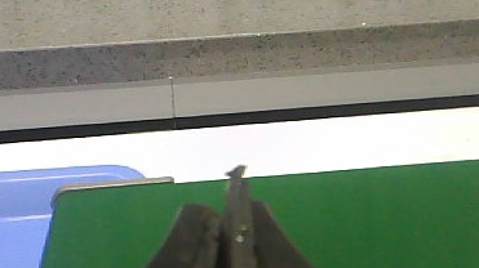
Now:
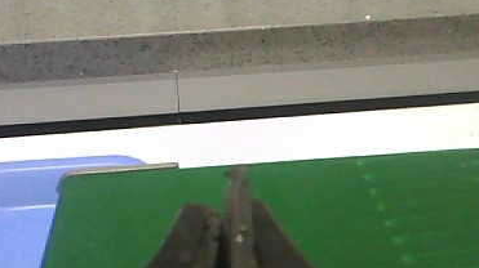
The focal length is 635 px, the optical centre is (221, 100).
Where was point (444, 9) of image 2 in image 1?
[441, 14]
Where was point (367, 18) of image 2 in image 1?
[363, 24]
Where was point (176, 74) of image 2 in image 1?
[171, 80]
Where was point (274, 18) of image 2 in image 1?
[270, 24]
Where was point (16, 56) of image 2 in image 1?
[9, 63]
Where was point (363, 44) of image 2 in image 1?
[359, 50]
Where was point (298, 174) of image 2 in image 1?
[295, 188]
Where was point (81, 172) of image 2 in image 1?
[77, 186]
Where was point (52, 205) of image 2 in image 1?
[47, 216]
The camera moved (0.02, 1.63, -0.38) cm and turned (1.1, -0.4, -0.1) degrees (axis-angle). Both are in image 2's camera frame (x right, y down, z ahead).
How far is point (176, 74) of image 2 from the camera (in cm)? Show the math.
Match in image 1: (171, 80)
Lens distortion: small
Without the rotation = (171, 80) rotated by (-1.1, 0.4, 0.1) degrees = (176, 92)
Disparity in y = 92 − 74 = 18 px
Pixels from centre = 92 − 100 = -8 px
Depth = (focal length × move down − pixels from centre × move ahead) ÷ disparity = (635 × 1.63 − (-8) × (-0.38)) ÷ 18 = (1035.05 − 3.04) ÷ 18 = 1032.01 ÷ 18 = 57.3 cm
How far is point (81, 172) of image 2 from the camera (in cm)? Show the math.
Match in image 1: (77, 186)
Lens distortion: small
Without the rotation = (77, 186) rotated by (-1.1, 0.4, 0.1) degrees = (81, 198)
Disparity in y = 198 − 172 = 26 px
Pixels from centre = 198 − 100 = 98 px
Depth = (focal length × move down − pixels from centre × move ahead) ÷ disparity = (635 × 1.63 − 98 × (-0.38)) ÷ 26 = (1035.05 − (-37.24)) ÷ 26 = 1072.29 ÷ 26 = 41.2 cm
